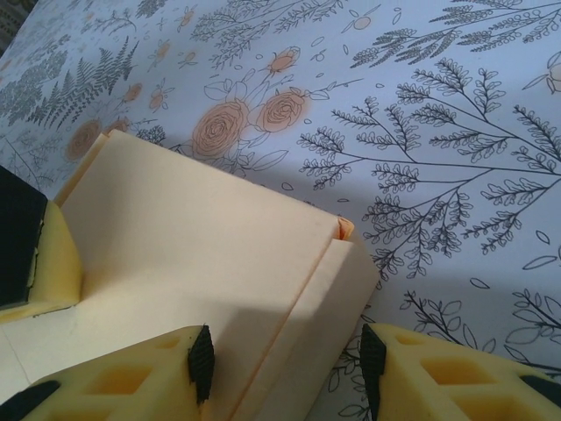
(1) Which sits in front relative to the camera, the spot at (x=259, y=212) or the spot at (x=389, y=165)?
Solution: spot at (x=259, y=212)
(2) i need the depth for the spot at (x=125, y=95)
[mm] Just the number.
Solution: 277
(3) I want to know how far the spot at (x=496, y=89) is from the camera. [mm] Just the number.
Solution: 133
